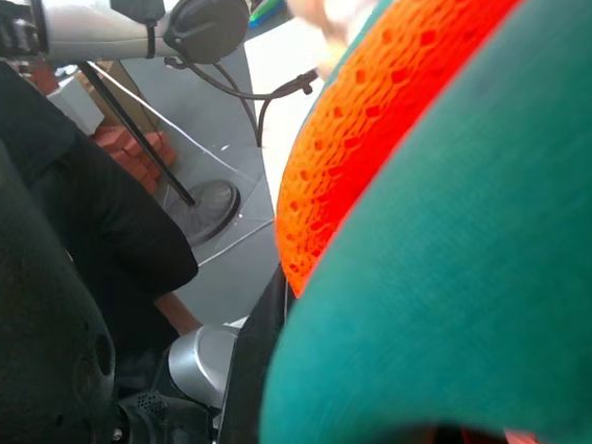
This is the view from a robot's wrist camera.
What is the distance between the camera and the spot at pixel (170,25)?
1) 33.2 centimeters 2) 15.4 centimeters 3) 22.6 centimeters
1
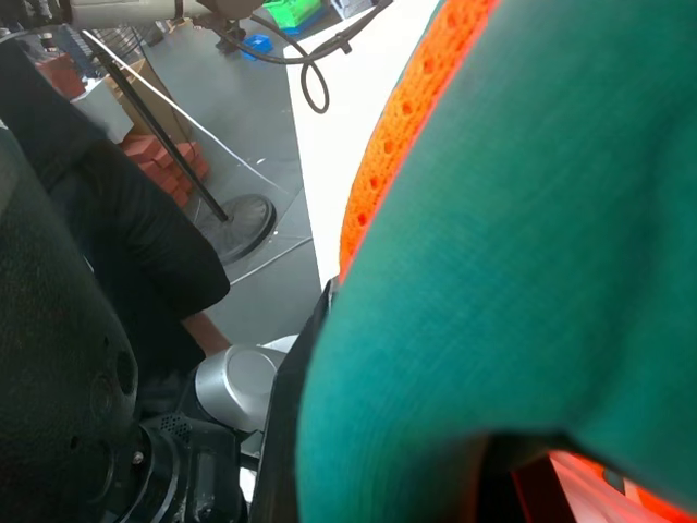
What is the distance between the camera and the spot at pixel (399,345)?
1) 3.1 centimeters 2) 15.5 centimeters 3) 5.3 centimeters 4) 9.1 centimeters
3
